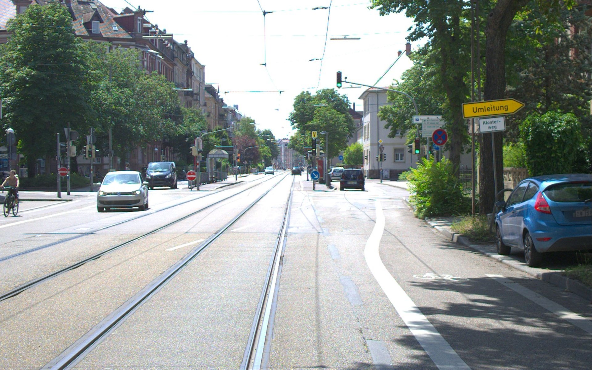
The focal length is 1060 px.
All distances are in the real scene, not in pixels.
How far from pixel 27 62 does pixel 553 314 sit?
6900 centimetres

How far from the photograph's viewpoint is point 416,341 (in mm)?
9271

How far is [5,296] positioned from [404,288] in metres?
4.85

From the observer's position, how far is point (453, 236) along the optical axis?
24550 mm

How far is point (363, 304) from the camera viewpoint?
1150cm

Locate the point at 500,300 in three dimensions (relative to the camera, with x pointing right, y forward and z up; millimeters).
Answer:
(2458, 12568, -1413)

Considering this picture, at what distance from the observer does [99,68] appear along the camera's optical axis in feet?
254

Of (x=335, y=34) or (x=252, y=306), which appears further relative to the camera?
(x=335, y=34)

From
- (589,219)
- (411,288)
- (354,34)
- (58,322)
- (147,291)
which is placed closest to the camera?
(58,322)

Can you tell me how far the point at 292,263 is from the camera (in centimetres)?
1655

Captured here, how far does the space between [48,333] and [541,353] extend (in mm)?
4323

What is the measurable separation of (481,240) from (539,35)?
44.8ft

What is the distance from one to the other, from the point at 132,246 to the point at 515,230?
23.0 feet

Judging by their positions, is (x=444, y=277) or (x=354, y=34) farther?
(x=354, y=34)

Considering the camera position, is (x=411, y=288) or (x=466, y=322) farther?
(x=411, y=288)

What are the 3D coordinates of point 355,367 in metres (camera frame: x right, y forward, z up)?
(0.46, 7.98, -1.40)

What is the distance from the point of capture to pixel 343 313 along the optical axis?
428 inches

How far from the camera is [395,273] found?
15.1 meters

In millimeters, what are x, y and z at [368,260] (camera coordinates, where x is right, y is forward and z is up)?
(1217, 17170, -1277)

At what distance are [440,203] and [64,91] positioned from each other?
47.3 meters

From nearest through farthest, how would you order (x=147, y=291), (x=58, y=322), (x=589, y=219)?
1. (x=58, y=322)
2. (x=147, y=291)
3. (x=589, y=219)

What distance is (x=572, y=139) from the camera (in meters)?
35.2

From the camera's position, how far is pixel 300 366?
8004mm
